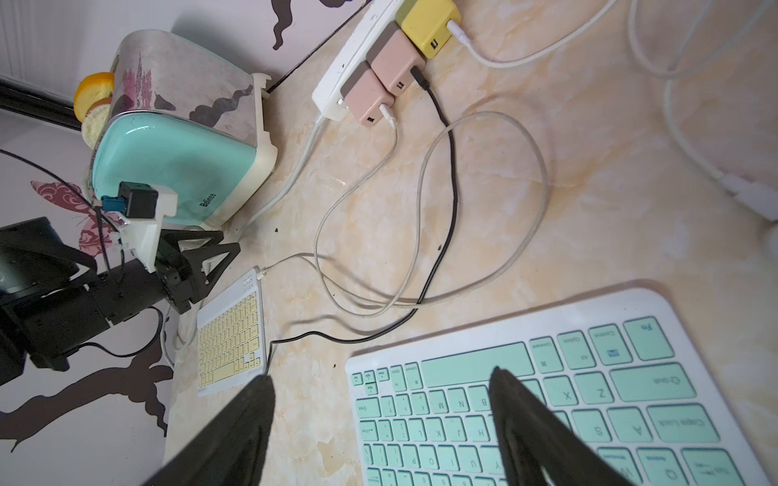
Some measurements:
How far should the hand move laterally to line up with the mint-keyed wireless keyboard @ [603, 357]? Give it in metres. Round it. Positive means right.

0.13

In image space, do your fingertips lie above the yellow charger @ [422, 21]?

no

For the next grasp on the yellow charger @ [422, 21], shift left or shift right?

right

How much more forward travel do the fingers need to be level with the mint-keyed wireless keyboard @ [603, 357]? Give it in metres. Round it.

0.05

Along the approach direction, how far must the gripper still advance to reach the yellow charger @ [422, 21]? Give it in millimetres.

242

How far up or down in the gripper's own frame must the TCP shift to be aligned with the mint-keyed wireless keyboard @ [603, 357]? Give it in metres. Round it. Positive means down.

0.04

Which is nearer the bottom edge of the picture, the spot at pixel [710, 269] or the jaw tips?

the jaw tips

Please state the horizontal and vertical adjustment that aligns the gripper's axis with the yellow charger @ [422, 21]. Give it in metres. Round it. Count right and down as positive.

0.04, -0.14

